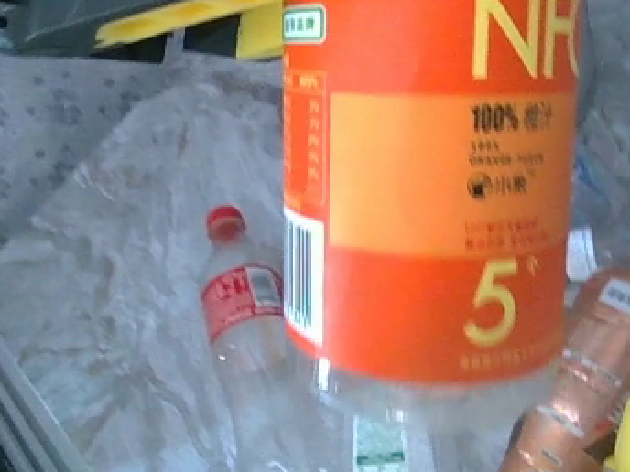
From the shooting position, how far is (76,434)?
566 millimetres

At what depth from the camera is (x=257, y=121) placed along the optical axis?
679mm

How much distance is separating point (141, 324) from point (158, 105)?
0.276 metres

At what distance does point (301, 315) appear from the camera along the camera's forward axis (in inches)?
5.69

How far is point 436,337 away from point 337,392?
0.073 feet

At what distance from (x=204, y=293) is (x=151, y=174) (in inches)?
9.32

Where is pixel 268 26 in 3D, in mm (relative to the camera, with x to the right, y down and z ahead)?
(-12, -53, 178)

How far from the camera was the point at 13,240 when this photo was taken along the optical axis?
2.449 ft

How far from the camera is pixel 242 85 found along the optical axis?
721 mm

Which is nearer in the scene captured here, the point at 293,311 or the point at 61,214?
the point at 293,311

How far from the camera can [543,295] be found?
0.448 ft

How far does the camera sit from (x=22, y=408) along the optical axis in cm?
61.1

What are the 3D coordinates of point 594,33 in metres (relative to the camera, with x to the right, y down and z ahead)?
(0.217, -0.158, 0.559)

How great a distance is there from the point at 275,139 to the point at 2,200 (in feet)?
1.159

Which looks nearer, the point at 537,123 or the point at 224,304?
the point at 537,123

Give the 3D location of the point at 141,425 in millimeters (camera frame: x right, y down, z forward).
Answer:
(-131, 141, 544)

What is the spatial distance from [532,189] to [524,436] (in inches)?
11.17

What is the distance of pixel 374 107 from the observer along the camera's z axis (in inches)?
4.83

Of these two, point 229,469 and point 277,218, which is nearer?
point 229,469

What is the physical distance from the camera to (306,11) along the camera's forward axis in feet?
0.415

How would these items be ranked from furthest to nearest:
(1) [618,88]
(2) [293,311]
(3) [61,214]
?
(3) [61,214] > (1) [618,88] > (2) [293,311]

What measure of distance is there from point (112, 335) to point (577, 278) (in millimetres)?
375

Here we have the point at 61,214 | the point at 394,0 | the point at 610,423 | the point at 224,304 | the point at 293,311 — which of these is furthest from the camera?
the point at 61,214
